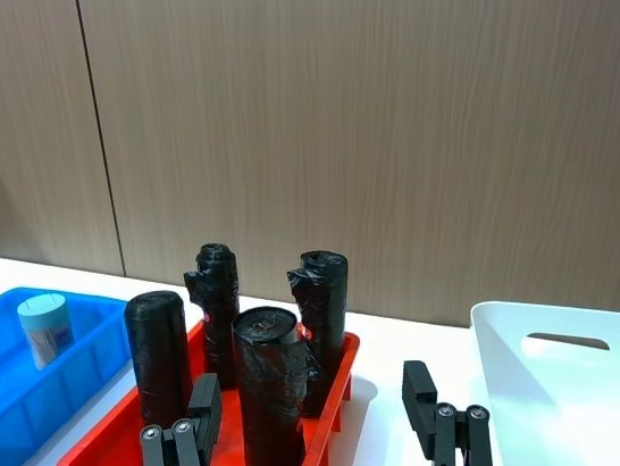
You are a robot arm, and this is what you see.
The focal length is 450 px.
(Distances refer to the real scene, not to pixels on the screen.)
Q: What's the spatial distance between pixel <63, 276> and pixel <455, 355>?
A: 651 millimetres
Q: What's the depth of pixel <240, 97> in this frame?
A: 594 millimetres
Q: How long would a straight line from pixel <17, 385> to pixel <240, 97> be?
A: 439 millimetres
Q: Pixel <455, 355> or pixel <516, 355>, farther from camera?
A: Pixel <455, 355>
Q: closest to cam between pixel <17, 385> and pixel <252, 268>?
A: Pixel <17, 385>
